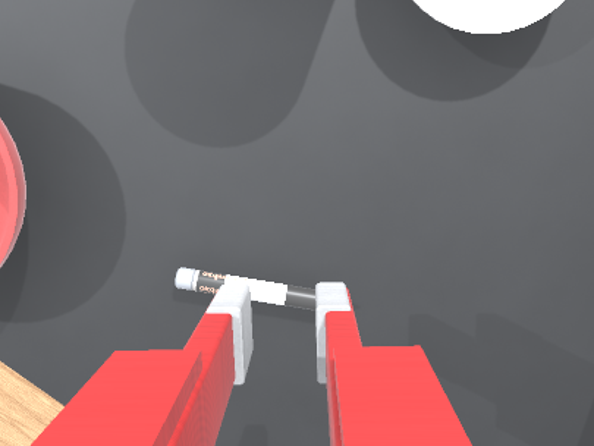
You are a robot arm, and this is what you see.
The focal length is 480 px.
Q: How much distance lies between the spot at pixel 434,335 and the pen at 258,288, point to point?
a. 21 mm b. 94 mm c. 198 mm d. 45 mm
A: b
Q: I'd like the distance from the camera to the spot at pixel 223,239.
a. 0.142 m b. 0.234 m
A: b
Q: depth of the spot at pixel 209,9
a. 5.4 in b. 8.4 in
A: b
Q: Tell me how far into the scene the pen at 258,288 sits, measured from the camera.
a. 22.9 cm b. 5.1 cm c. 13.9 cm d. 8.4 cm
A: a
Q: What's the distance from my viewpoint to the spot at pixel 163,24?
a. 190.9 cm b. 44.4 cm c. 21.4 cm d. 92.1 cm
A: c
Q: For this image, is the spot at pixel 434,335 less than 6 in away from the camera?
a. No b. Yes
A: a
